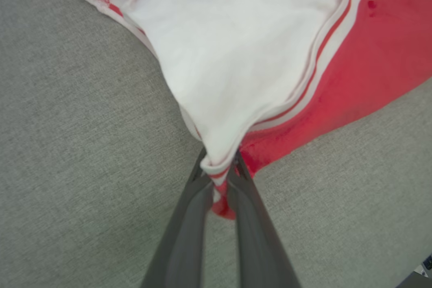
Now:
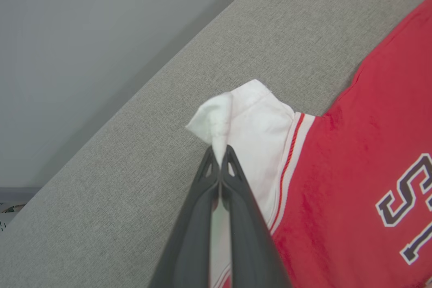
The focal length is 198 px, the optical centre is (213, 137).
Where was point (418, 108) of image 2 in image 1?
out of view
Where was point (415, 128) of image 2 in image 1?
out of view
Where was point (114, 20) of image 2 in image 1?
out of view
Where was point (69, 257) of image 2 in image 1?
out of view
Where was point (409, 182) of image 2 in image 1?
out of view
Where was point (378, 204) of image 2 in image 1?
out of view
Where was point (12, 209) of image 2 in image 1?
out of view
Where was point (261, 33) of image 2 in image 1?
out of view
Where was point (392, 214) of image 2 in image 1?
out of view
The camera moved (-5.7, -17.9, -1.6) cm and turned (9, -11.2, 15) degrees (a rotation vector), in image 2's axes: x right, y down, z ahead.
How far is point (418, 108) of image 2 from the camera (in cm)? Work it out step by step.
In image 1: out of view, so can't triangulate
Estimated depth ≈ 17.5 cm
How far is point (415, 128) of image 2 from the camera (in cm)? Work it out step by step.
In image 1: out of view, so can't triangulate
Estimated depth ≈ 17.1 cm
